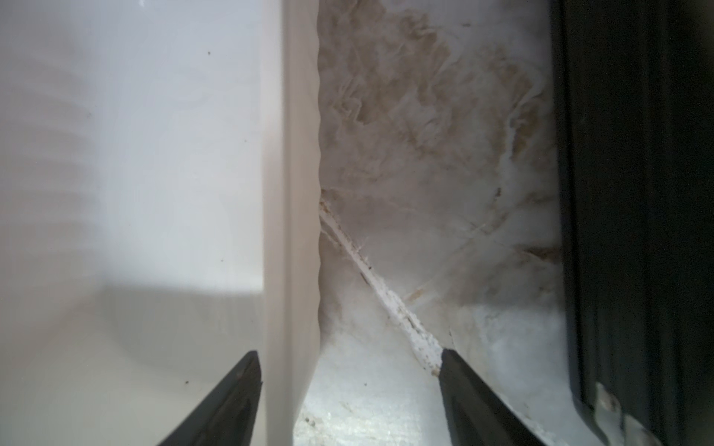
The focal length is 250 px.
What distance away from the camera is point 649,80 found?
0.063m

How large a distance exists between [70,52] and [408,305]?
0.213 metres

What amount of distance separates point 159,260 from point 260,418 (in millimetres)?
97

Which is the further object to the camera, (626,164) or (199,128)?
(199,128)

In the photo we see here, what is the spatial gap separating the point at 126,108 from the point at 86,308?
107 mm

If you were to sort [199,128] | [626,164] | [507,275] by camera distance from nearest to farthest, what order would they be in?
[626,164] → [507,275] → [199,128]

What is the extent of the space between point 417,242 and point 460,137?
48mm

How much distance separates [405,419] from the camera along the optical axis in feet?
0.403

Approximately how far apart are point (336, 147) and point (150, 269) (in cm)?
12.1

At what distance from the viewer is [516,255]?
0.359 feet

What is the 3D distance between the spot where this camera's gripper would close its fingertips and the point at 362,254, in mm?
45

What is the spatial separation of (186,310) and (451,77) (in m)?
0.174

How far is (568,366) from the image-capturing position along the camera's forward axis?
10.7 centimetres

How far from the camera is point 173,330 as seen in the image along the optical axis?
0.459 feet

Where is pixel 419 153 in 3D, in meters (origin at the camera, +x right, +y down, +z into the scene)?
(0.031, -0.029, 0.115)

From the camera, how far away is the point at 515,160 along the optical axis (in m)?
0.108

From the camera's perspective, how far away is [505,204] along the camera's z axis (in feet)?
0.358

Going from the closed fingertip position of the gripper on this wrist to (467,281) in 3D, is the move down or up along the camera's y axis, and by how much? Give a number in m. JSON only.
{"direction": "up", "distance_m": 0.026}

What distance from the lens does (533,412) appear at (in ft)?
0.365

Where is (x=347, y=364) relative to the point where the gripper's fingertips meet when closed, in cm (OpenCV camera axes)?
(-0.3, 1.7, 3.2)

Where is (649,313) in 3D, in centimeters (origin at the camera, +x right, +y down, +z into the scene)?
(7.9, 2.2, 6.6)

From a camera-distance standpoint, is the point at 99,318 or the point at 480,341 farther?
the point at 99,318

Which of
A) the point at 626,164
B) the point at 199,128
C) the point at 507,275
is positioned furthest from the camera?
the point at 199,128

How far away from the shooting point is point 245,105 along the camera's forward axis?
0.128m

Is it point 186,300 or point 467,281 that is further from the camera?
point 186,300

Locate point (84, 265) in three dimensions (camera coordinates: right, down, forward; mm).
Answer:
(-149, 22, 140)

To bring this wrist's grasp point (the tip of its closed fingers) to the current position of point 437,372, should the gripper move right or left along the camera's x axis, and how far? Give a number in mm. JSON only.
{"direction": "right", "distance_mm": 40}
